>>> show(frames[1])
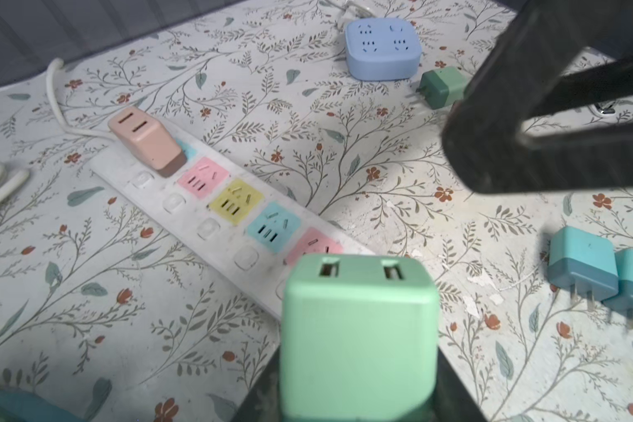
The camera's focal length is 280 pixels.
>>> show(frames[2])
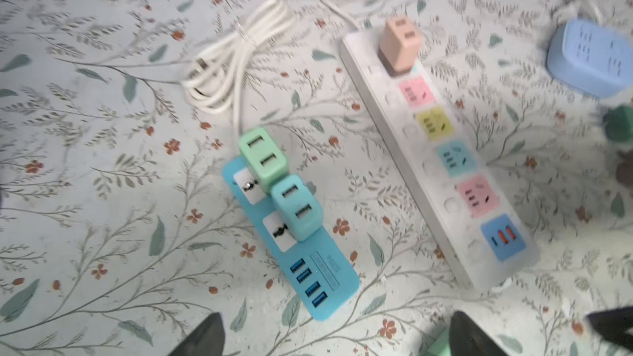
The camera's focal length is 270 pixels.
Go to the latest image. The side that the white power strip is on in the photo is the right.
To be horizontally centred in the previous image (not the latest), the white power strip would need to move right.
